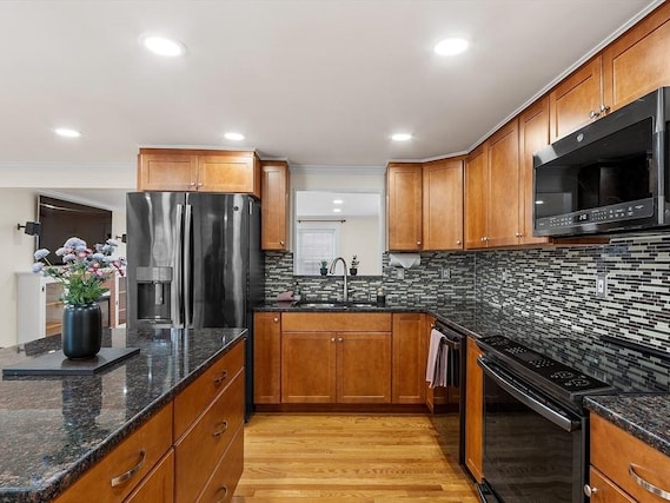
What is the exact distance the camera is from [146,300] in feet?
10.1

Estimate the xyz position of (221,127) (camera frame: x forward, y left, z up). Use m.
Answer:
(2.75, 0.80, 0.87)

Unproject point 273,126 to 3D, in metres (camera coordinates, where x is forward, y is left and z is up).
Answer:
(2.72, 0.43, 0.87)

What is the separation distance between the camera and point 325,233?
3943 mm

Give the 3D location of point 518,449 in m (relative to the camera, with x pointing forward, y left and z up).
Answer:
(1.67, -0.80, -0.86)

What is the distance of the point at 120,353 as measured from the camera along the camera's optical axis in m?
1.57

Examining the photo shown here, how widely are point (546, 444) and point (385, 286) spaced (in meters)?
2.53

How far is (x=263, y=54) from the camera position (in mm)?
1763

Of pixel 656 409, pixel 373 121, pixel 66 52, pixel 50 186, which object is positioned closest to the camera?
pixel 656 409

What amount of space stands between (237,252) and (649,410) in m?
2.70

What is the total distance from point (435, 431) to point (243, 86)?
2.79 meters

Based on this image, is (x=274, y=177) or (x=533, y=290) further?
(x=274, y=177)

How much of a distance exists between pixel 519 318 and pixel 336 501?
1.71 meters

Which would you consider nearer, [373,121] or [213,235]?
[373,121]

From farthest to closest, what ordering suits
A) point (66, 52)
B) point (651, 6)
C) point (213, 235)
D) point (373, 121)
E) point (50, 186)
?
point (50, 186) → point (213, 235) → point (373, 121) → point (66, 52) → point (651, 6)

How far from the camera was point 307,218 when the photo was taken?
13.0 feet

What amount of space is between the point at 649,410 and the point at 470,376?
125cm

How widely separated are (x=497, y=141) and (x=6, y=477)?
284 cm

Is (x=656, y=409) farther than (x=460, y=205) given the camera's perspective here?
No

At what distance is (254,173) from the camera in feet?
10.8

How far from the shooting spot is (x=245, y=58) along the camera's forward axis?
5.90ft

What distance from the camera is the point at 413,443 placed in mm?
2839

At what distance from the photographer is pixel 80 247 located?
1515 millimetres
